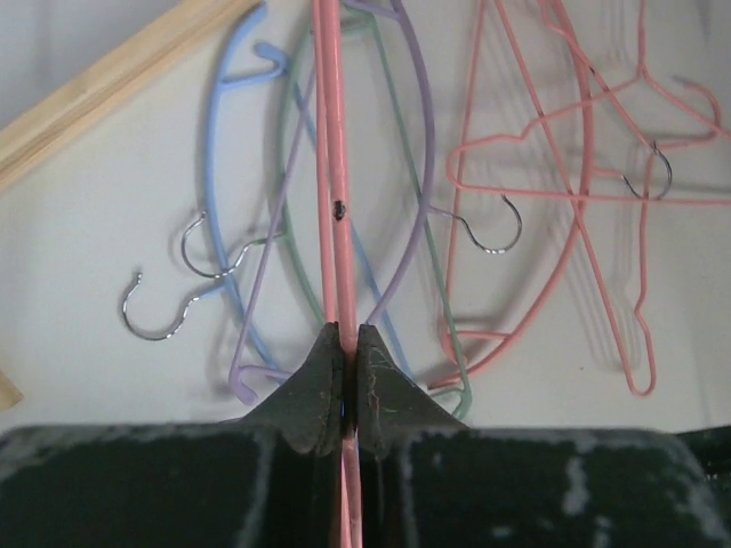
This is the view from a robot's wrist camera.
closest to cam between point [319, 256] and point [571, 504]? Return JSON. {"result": "point [571, 504]"}
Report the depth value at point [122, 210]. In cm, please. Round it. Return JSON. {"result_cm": 38}
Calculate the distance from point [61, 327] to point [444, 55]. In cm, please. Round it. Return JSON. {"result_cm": 39}
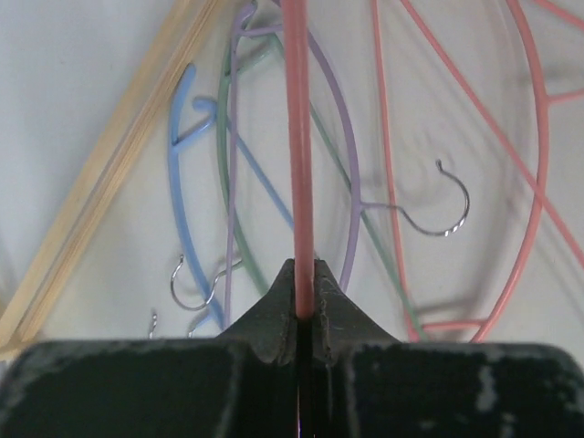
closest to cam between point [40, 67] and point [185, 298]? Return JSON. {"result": "point [185, 298]"}
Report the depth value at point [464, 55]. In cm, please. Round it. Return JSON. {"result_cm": 31}
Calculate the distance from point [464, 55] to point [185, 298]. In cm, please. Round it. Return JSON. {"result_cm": 33}
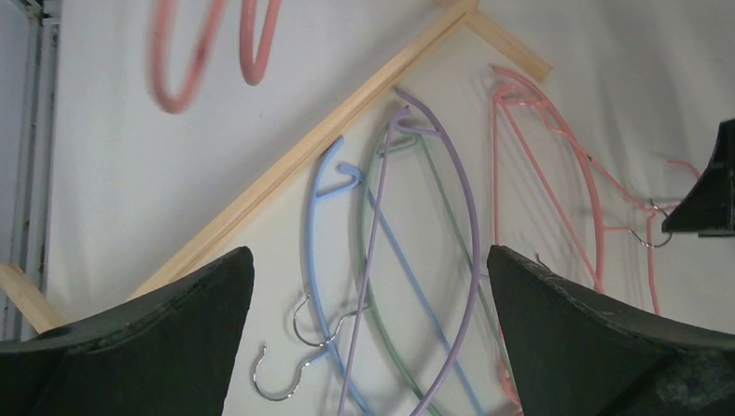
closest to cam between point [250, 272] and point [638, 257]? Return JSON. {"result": "point [250, 272]"}
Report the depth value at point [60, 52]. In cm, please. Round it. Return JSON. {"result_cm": 51}
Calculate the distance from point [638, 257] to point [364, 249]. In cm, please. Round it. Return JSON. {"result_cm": 31}
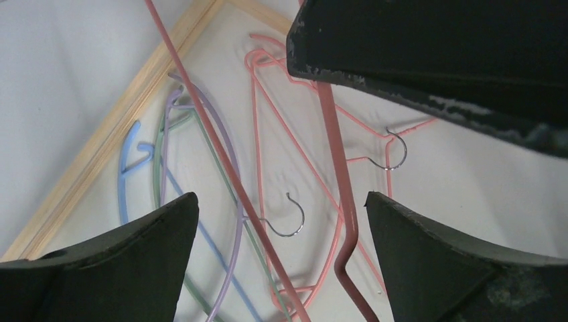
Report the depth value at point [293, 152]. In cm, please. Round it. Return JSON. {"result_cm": 41}
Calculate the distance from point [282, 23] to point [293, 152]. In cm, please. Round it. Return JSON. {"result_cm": 19}
